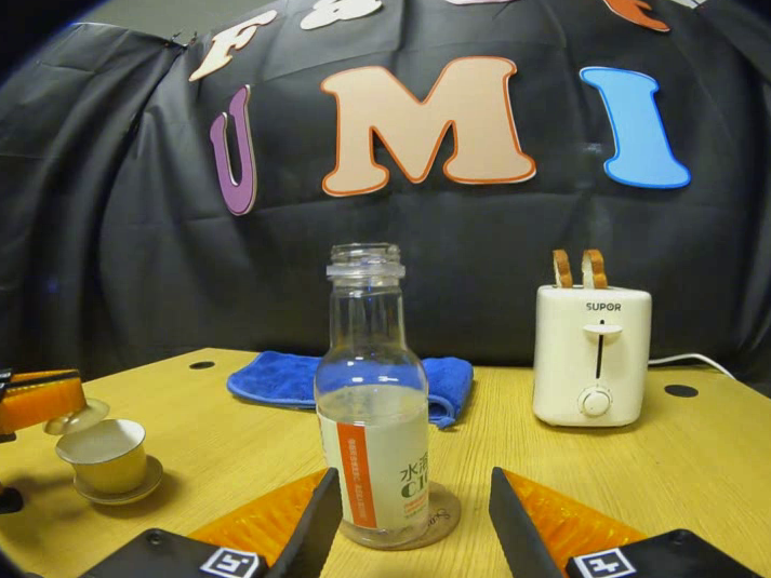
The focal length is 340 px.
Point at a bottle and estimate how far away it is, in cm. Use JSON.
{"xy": [372, 404], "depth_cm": 15.4}
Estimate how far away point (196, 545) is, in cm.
6.1
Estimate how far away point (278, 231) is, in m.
0.65
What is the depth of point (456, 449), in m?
0.32
